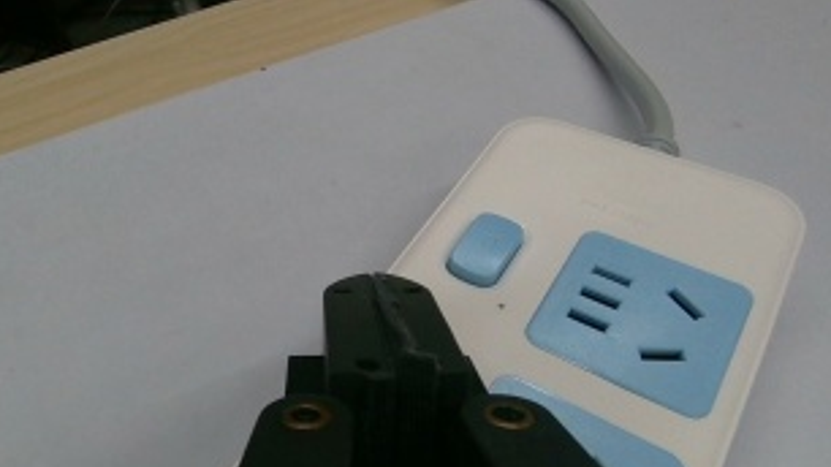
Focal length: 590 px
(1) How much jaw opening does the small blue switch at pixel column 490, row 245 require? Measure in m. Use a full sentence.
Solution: Measured across, the small blue switch at pixel column 490, row 245 comes to 0.012 meters.
